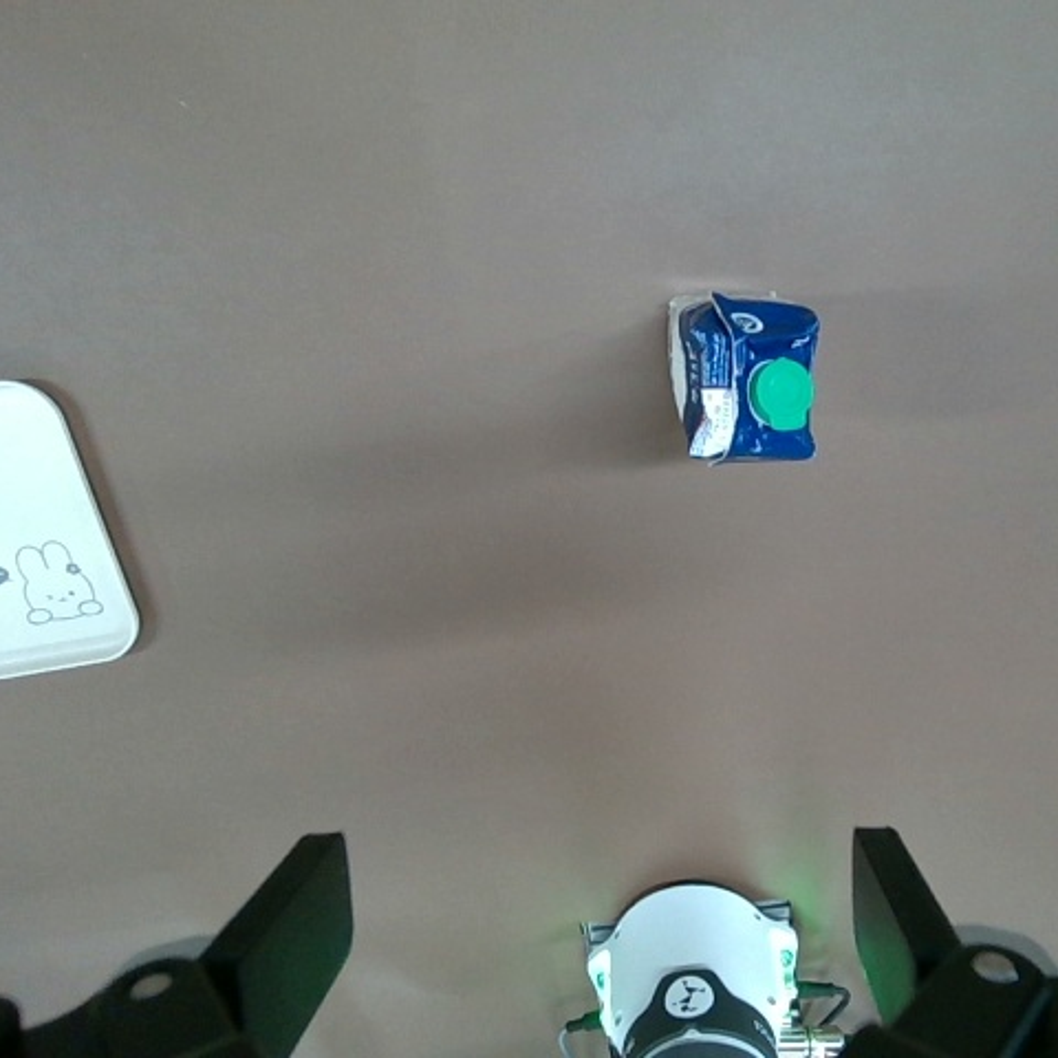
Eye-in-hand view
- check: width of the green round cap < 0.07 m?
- Yes.
